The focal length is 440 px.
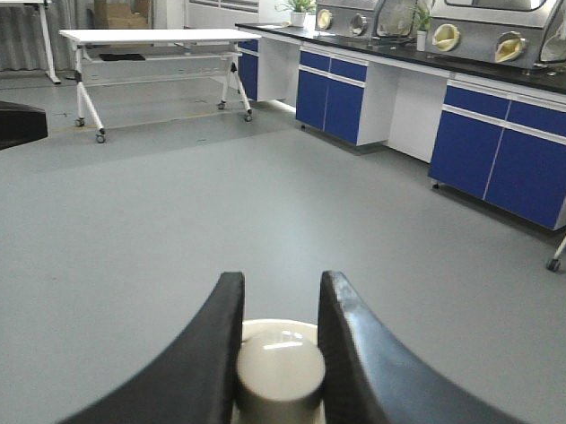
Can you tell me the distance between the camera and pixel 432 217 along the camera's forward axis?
97.25 inches

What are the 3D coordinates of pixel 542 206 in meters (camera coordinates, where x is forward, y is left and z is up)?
(2.261, -1.321, 0.028)

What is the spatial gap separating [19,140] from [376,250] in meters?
1.911

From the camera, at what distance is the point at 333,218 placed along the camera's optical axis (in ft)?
7.822

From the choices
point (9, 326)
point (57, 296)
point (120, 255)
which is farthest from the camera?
point (120, 255)

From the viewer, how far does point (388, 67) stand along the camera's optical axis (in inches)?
121.43

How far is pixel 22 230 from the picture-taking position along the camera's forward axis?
2094mm

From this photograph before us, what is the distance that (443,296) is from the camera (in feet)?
5.995

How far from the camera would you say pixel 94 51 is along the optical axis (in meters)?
3.141

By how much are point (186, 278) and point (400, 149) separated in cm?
214.5

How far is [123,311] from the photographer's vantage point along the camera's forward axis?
1.636m

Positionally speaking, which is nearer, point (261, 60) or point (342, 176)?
point (342, 176)

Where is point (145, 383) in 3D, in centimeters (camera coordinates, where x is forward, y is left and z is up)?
(7.2, 2.2, -2.7)

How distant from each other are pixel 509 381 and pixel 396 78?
7.539 feet

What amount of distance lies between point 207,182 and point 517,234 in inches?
69.37

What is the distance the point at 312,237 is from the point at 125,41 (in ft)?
6.731

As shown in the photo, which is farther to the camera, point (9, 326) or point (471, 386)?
point (9, 326)

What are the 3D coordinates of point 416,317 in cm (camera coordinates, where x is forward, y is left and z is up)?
(169.4, -50.8, -40.2)

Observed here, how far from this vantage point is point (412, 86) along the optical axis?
312.4 cm

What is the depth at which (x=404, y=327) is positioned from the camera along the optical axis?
5.380 ft

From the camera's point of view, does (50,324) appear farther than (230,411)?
Yes

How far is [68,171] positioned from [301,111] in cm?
188.0

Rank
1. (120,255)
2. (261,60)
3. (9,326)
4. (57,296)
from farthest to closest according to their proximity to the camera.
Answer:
(261,60) → (120,255) → (57,296) → (9,326)
